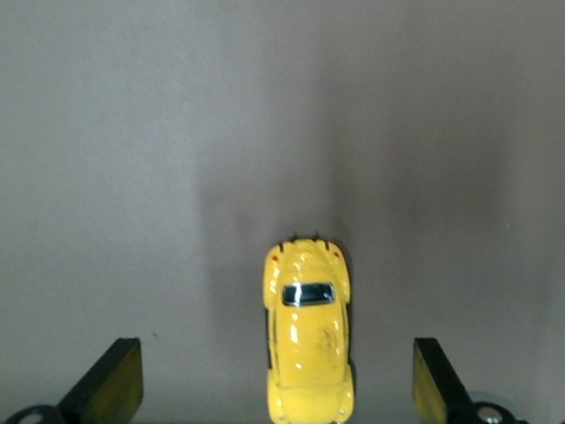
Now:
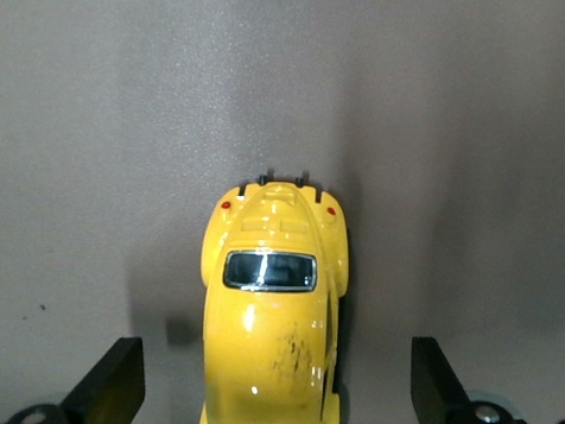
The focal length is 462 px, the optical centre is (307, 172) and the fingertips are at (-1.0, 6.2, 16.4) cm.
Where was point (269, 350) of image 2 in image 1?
[312, 338]
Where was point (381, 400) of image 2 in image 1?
[374, 367]
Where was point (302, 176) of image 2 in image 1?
[315, 233]
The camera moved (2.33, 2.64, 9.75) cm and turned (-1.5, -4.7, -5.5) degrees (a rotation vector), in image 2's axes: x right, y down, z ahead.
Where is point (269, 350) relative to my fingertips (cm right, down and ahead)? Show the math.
In image 1: (312, 338)
Lens distortion: small
Without the rotation = (312, 338) rotated by (1.5, 4.7, 5.5) degrees = (334, 326)
Parallax in x = 334 - 269 = 65 px
Pixels from centre = 334 - 307 = 27 px
Depth = (focal length × move right - pixels from centre × move ahead) / parallax = (462 × 2.33 - 27 × 9.75) / 65 = (1076.46 - 263.25) / 65 = 813.21 / 65 = 12.5 cm
Right of the camera = (x - centre x) × depth / focal length = (269 - 307) × 12.5 / 462 = -1.0 cm
Down from the camera = (y - centre y) × depth / focal length = (350 - 172) × 12.5 / 462 = 4.8 cm
Offset = (right, down, depth) - fingertips = (-1.0, 4.8, 12.5) - (-1.0, 6.2, 16.4) = (0.0, -1.4, -3.9) cm
Between the fingers? maybe
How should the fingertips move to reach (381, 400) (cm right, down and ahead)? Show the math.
In image 1: (374, 367)
Lens distortion: small
Without the rotation = (374, 367) rotated by (1.5, 4.7, 5.5) degrees = (394, 363)
Parallax in y = 363 - 400 = -37 px
Pixels from centre = 363 - 172 = 191 px
Depth = (focal length × move down - pixels from centre × move ahead) / parallax = (462 × 2.64 - 191 × 9.75) / (-37) = (1219.68 - 1862.25) / (-37) = -642.57 / (-37) = 17.4 cm
Right of the camera = (x - centre x) × depth / focal length = (381 - 307) × 17.4 / 462 = 2.8 cm
Down from the camera = (y - centre y) × depth / focal length = (400 - 172) × 17.4 / 462 = 8.6 cm
Offset = (right, down, depth) - fingertips = (2.8, 8.6, 17.4) - (-1.0, 6.2, 16.4) = (3.8, 2.4, 1.0) cm
Between the fingers? no
